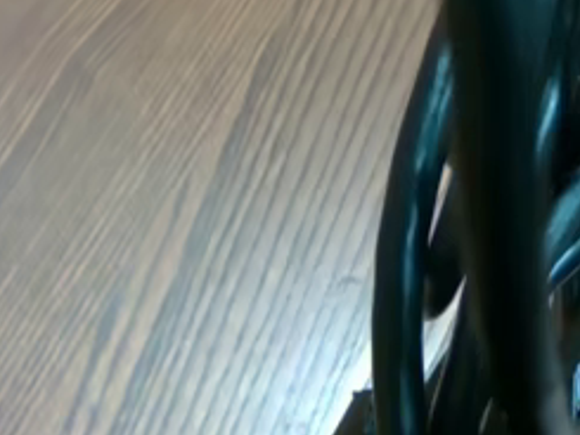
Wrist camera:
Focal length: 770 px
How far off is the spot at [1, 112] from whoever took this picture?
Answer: 45.5 centimeters
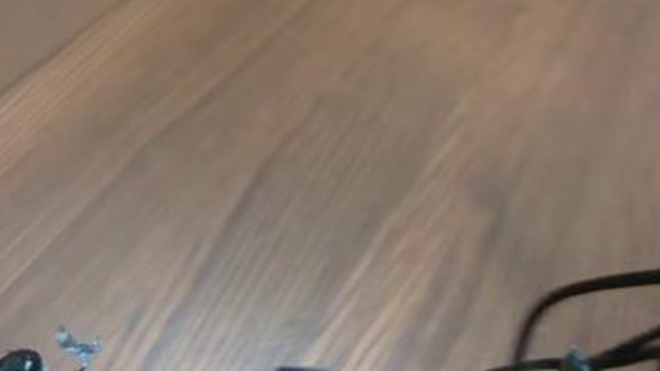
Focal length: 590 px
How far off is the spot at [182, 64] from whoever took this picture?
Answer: 58.0 centimeters
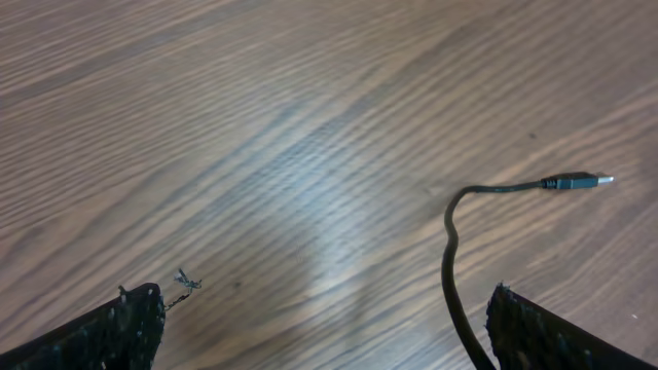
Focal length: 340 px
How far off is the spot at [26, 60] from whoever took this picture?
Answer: 22.6 centimeters
